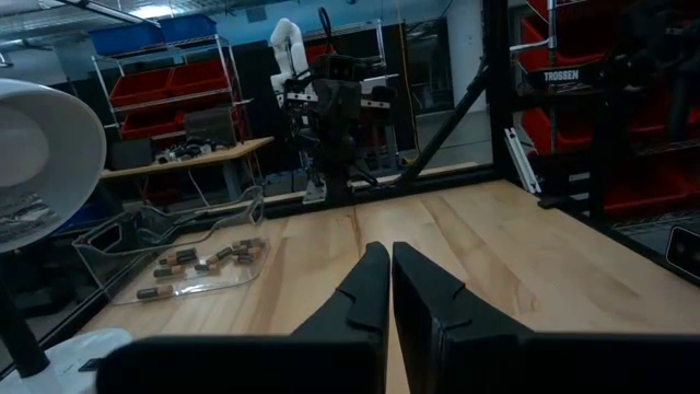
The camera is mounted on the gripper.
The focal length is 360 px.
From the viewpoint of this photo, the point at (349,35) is 362 centimetres away.
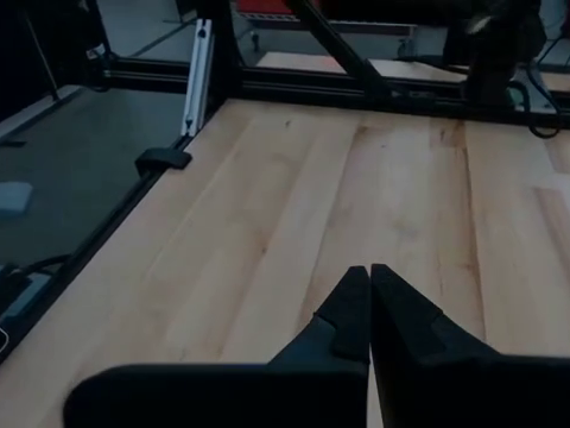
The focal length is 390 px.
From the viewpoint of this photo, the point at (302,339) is 7 centimetres away.
